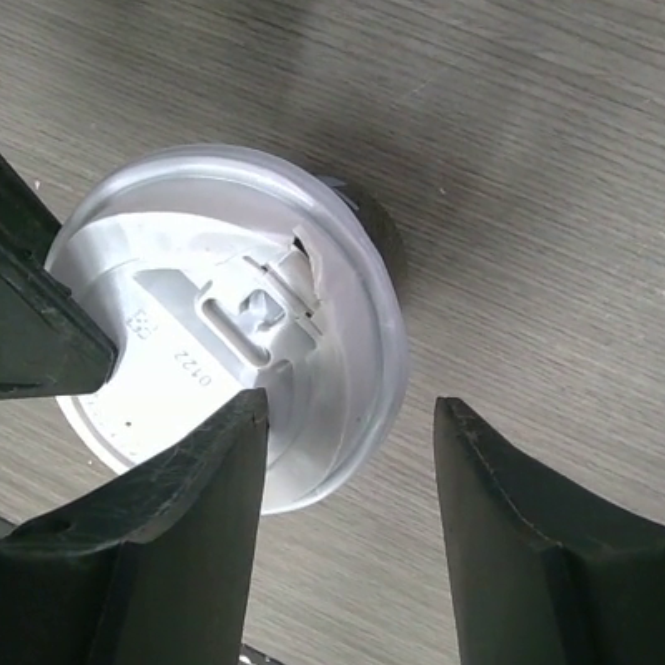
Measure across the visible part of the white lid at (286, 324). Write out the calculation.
True size ≈ 6.5 cm
Edge pixels: (116, 341), (399, 313)
Size in the image = sqrt((399 - 116)^2 + (341 - 313)^2) = 284 px
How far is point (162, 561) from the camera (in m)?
0.071
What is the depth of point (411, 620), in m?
0.282
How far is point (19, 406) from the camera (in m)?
0.297
